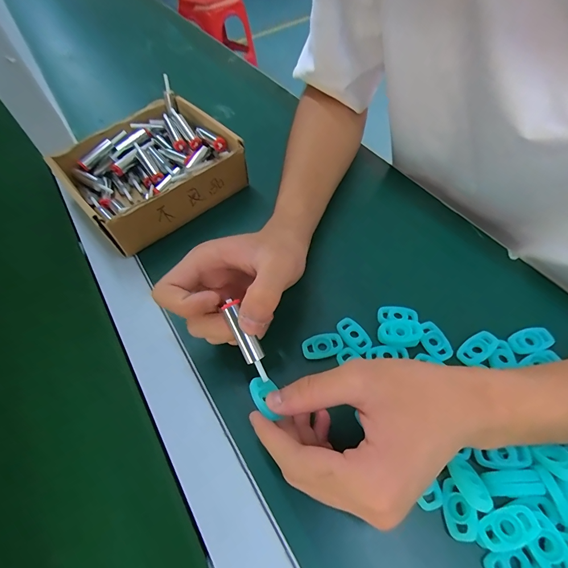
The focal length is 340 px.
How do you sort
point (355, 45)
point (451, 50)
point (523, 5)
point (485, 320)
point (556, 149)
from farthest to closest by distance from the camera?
point (485, 320) > point (355, 45) > point (451, 50) > point (556, 149) > point (523, 5)

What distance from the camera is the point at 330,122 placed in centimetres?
35.0

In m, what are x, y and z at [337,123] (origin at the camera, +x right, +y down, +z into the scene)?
(0.056, -0.168, 0.353)

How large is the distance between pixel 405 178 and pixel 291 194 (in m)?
0.16

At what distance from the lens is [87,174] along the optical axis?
1.212 feet

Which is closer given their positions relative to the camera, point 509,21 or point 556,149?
point 509,21

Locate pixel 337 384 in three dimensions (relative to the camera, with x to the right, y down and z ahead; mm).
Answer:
(31, 58, 195)

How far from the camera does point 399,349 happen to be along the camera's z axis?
0.27m

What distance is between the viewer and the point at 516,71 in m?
0.21

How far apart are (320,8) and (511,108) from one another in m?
0.18

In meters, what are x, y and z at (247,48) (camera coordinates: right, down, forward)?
(-0.234, -1.528, 2.194)

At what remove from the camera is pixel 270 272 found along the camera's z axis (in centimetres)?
22.0

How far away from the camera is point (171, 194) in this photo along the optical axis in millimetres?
321

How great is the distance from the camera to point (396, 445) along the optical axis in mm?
167

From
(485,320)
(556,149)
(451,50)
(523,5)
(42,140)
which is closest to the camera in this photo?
(523,5)

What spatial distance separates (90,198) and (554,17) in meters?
0.41

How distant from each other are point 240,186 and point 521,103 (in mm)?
259

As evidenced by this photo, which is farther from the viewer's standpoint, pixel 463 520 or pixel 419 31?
pixel 419 31

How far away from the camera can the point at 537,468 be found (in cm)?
20.9

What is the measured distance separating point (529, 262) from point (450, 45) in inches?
7.70

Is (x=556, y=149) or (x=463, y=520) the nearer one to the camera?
(x=463, y=520)

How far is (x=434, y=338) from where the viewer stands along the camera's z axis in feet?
0.89

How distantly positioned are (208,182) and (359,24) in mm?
193
